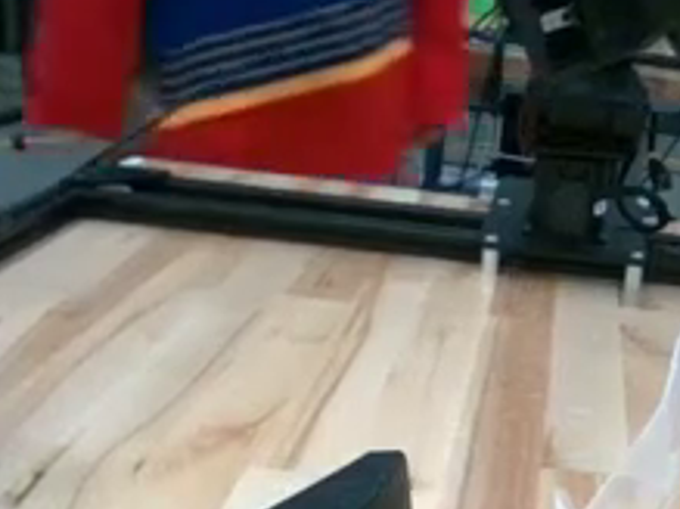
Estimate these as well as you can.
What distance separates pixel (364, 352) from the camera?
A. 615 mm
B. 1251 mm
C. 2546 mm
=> A
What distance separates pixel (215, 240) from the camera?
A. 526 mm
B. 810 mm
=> B
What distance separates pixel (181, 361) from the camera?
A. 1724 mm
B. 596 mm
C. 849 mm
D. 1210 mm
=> B
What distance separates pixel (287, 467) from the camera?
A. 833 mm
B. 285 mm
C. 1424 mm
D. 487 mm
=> D
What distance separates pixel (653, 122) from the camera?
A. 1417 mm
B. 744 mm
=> B
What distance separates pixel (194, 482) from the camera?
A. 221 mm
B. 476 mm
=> B
